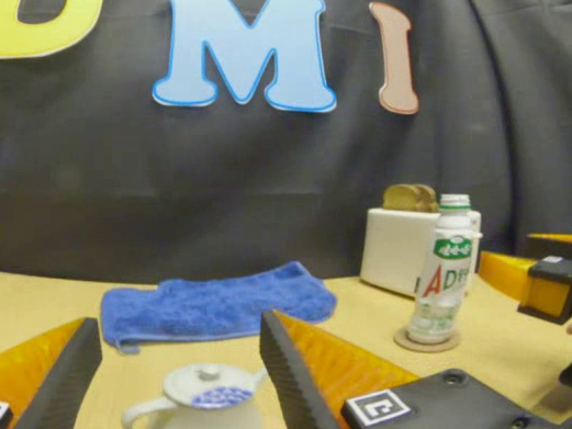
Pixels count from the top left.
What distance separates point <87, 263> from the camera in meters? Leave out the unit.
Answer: 0.573
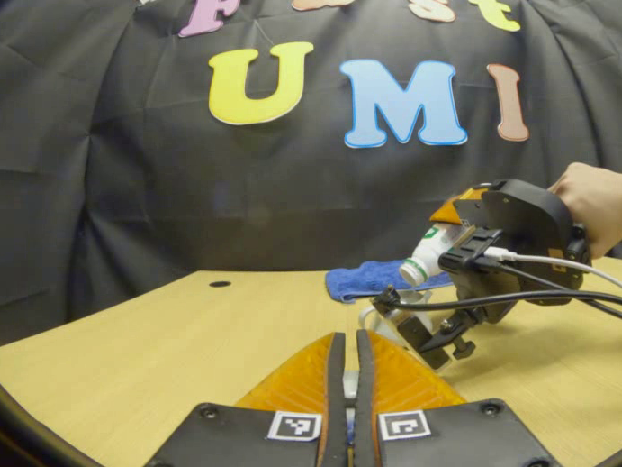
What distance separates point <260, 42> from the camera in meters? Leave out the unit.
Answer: 0.746
